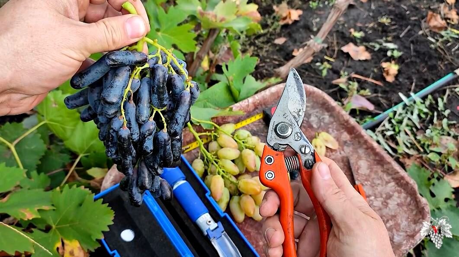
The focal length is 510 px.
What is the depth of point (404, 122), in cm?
92.8
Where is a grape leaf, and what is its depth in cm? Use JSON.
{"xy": [78, 216], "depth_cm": 60.4}
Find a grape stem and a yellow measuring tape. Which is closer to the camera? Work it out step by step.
Grape stem: pixel (209, 156), depth ≈ 66.0 cm
Yellow measuring tape: pixel (237, 126), depth ≈ 75.5 cm
Comparison: 66.0 < 75.5
Closer to the camera: grape stem
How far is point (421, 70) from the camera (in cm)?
102.1
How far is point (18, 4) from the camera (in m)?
0.491
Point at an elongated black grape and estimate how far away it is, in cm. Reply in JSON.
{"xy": [143, 101], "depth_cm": 45.0}
